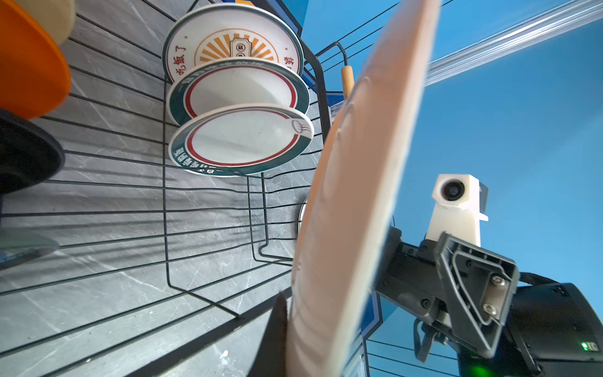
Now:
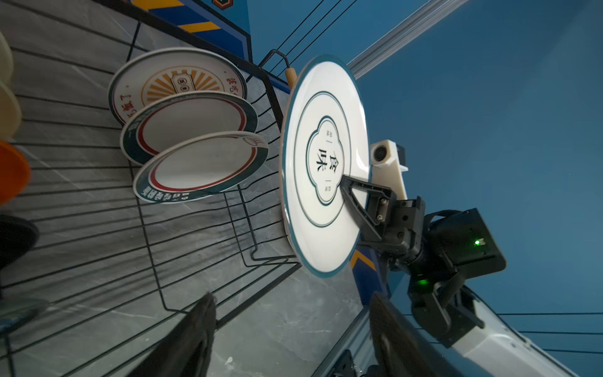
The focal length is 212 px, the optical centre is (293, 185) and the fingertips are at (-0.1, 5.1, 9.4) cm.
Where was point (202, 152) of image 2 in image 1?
[246, 125]
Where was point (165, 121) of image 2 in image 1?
[215, 85]
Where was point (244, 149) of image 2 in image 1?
[286, 134]
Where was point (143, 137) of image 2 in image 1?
[190, 97]
